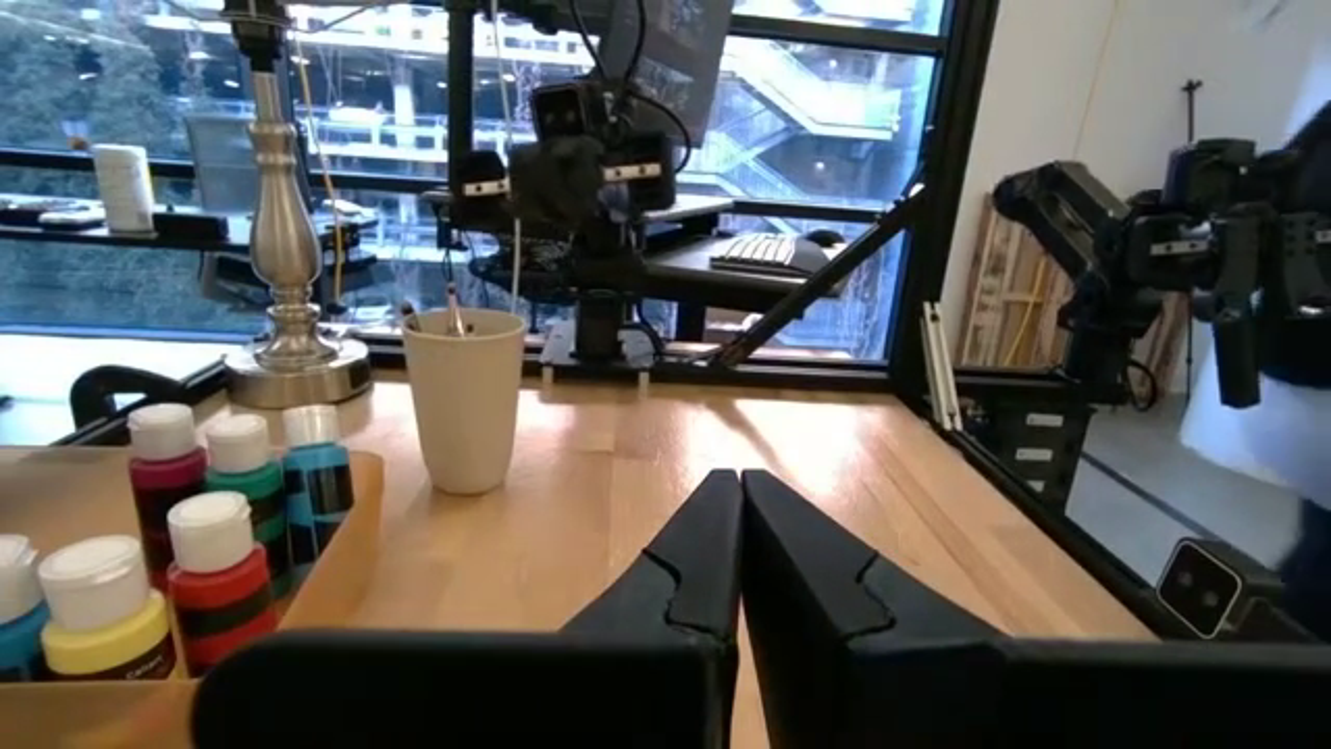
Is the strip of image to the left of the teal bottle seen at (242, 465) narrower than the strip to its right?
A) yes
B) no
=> A
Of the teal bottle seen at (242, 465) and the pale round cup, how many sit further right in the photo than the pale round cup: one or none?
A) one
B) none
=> B
